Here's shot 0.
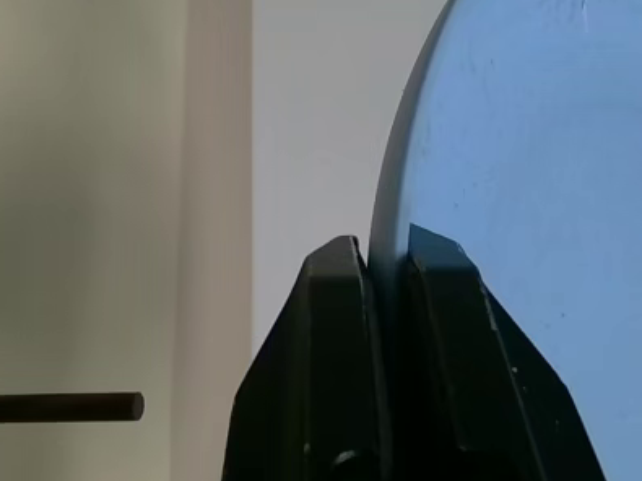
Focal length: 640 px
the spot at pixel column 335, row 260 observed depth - 82mm
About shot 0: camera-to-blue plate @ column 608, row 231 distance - 140mm
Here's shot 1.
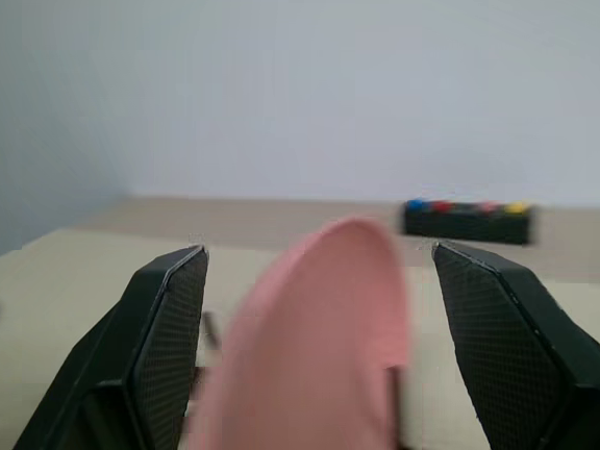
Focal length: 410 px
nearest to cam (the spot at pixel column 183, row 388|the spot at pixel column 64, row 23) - the spot at pixel column 183, row 388
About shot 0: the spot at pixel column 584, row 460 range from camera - 63mm
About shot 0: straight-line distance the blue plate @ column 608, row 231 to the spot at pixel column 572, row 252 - 13mm
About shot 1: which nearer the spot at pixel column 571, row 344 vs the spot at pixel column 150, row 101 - the spot at pixel column 571, row 344
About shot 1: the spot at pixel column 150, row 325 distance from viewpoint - 64mm
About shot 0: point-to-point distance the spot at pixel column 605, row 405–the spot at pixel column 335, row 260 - 83mm
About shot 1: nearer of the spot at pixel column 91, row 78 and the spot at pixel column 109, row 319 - the spot at pixel column 109, row 319
